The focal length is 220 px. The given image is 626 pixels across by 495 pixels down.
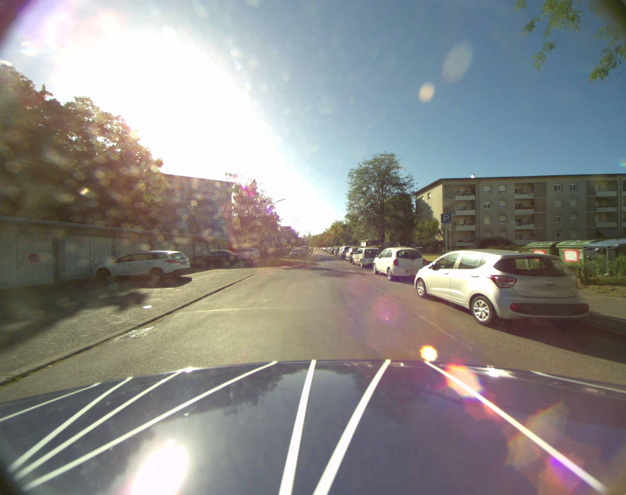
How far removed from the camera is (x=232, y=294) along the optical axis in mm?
8468

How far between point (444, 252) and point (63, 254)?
37.7 meters

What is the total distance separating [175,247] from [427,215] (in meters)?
44.4

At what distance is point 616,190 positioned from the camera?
38.8 meters

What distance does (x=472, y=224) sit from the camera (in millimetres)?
39324

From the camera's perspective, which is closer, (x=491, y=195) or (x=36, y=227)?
(x=36, y=227)

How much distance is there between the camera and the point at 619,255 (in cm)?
769

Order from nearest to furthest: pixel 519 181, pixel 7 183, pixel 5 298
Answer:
pixel 5 298 → pixel 7 183 → pixel 519 181

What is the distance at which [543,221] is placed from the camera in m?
39.2

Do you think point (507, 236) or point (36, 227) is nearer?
point (36, 227)

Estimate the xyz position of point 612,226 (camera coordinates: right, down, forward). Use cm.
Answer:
(5284, -421, 3900)

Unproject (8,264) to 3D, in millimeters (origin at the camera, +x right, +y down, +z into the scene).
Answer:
(-12043, 566, 8670)

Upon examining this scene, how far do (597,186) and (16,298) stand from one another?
235ft

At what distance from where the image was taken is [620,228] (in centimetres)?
3876

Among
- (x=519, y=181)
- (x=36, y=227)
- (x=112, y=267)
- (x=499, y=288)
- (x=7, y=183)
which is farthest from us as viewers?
(x=519, y=181)

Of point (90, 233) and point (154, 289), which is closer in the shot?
point (154, 289)

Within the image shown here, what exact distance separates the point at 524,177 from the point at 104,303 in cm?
5609

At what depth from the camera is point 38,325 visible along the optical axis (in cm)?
505

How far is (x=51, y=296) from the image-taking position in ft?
26.6

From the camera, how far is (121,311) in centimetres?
618

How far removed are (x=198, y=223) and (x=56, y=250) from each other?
125 ft

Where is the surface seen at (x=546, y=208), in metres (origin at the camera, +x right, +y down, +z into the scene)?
(41.15, -7.31, 39.00)

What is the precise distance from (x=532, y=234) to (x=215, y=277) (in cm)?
5383
